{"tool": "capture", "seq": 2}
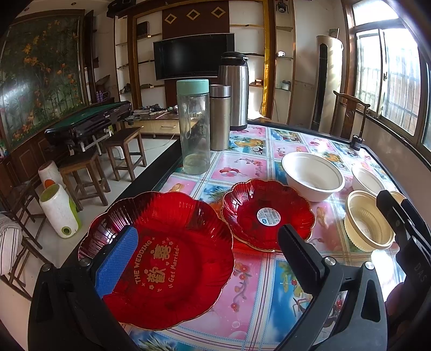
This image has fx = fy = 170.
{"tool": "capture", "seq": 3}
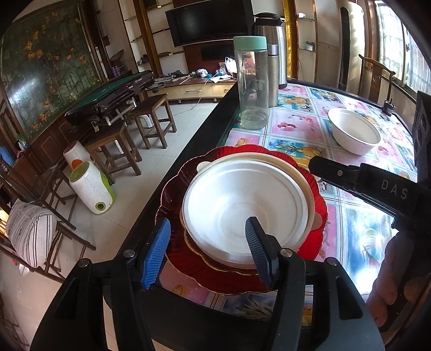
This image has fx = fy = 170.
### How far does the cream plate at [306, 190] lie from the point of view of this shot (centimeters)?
16.3 cm.

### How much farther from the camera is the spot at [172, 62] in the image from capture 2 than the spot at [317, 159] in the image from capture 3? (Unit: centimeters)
192.8 cm.

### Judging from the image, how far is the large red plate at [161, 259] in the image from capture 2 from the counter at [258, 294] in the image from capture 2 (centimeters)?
13.9 cm.

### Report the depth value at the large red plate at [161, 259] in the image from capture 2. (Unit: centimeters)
20.7 cm.

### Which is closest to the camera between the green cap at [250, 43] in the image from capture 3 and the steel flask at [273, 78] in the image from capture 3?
The green cap.

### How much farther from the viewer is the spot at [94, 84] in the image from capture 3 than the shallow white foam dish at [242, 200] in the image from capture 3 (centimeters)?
199.4 cm.

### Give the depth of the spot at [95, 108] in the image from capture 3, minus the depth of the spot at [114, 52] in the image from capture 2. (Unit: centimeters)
-87.2 cm.

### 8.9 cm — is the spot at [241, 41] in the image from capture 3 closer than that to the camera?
No.

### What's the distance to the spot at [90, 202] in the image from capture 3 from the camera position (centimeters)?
111.4 cm.

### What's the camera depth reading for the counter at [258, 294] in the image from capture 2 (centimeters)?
16.4 cm.

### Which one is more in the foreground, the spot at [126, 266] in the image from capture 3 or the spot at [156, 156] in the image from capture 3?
The spot at [126, 266] in the image from capture 3.

